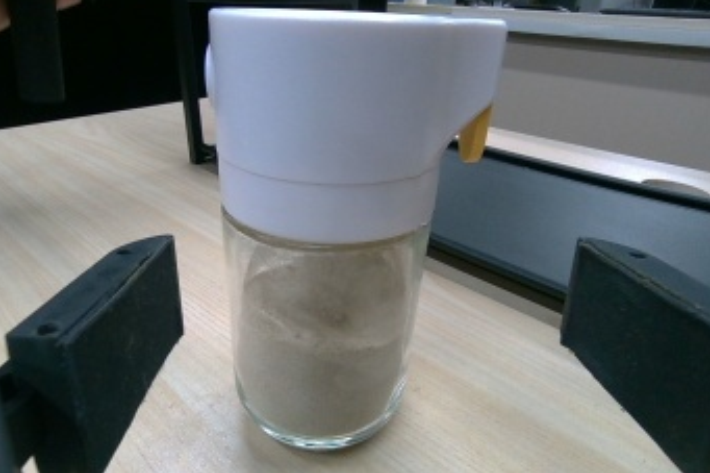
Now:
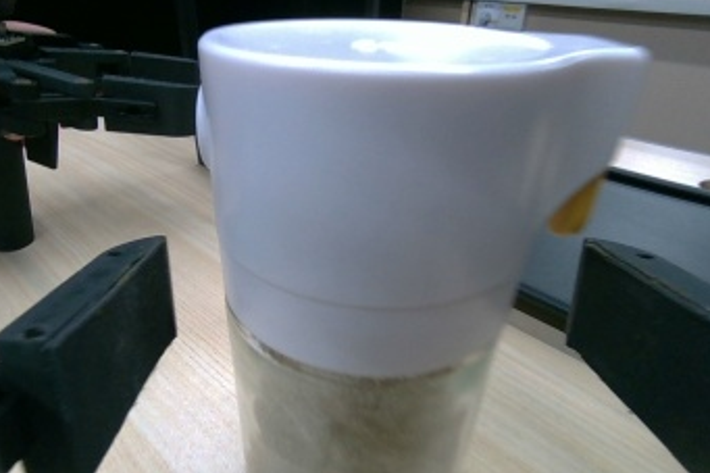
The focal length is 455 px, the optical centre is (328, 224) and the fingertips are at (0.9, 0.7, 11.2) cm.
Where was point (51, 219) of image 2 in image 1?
[52, 203]
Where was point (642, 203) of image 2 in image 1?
[606, 200]
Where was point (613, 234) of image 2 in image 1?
[590, 227]
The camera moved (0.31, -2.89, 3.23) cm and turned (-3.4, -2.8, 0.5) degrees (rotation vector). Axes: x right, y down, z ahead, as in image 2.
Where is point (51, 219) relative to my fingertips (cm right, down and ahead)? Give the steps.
Match in image 1: (52, 203)
Lens distortion: small
With the camera's turn undone = (52, 203) rotated by (3.4, 2.8, -0.5) degrees = (80, 179)
Shift in y = 179 - 219 = -40 px
Pixels from centre = 179 - 224 = -45 px
Depth = (focal length * move down - pixels from centre * move ahead) / shift = (455 * (-2.89) - (-45) * 3.23) / (-40) = (-1314.95 - (-145.35)) / (-40) = -1169.6 / (-40) = 29.2 cm
Right of the camera: about -18.0 cm
Down from the camera: about -0.3 cm
From the fingertips = (right, down, depth) - fingertips = (-18.0, -0.3, 29.2) - (0.9, 0.7, 11.2) = (-18.9, -1.0, 18.0) cm
Between the fingers? no
